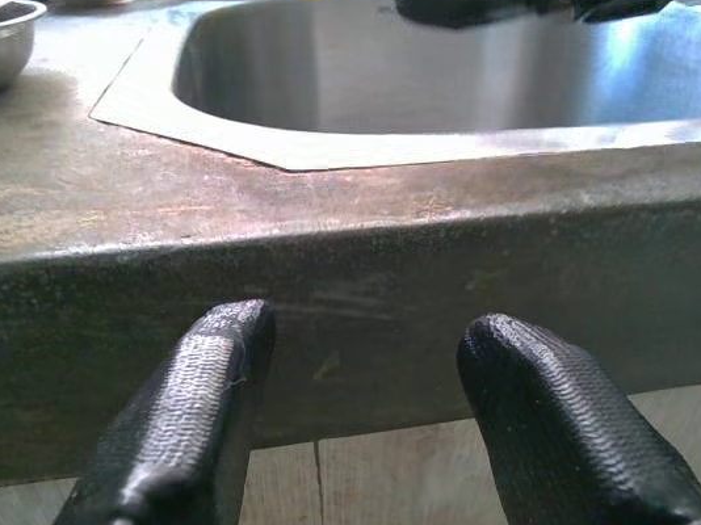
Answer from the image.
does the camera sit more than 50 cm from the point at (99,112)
Nope.
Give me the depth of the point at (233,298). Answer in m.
0.131 m.
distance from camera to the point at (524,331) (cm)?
8.7 cm.
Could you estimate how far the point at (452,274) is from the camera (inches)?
5.5 in.
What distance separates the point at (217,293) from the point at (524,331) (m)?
0.074 m.
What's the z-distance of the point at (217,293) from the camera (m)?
0.130 m.
